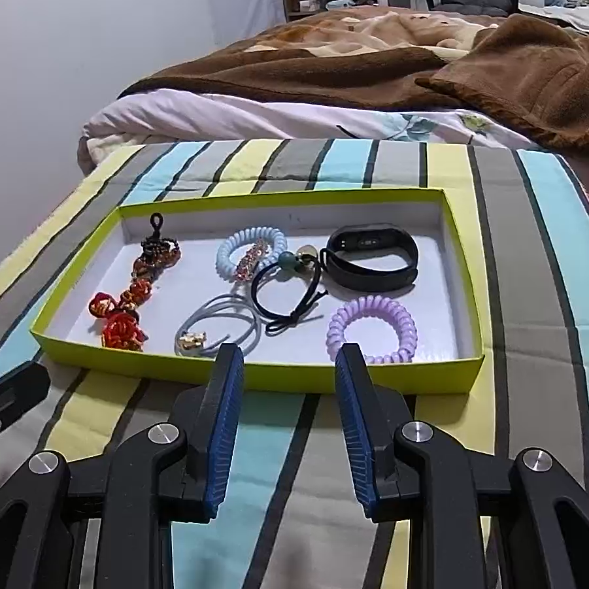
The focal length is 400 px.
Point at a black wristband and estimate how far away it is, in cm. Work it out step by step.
Pixel: (374, 237)
Endpoints: (320, 258), (418, 258)
Apparent size = 418 - 320 = 98 px
Physical size: about 6.8 cm
Distance from the camera = focal length * physical size / apparent size = 400 * 6.8 / 98 = 27.8 cm
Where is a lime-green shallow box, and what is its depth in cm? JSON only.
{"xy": [432, 308], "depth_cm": 24.0}
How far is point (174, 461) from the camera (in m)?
0.074
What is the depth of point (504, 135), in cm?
48.1
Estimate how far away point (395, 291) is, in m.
0.254
